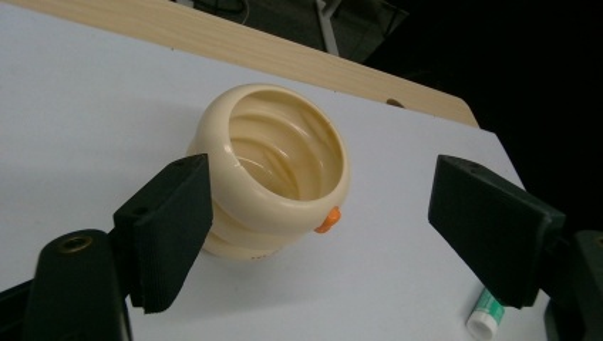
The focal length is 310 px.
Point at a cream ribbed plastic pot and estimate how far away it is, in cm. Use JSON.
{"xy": [266, 137], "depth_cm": 23.6}
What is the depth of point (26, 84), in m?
0.223
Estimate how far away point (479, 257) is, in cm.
8.6
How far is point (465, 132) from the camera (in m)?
0.537
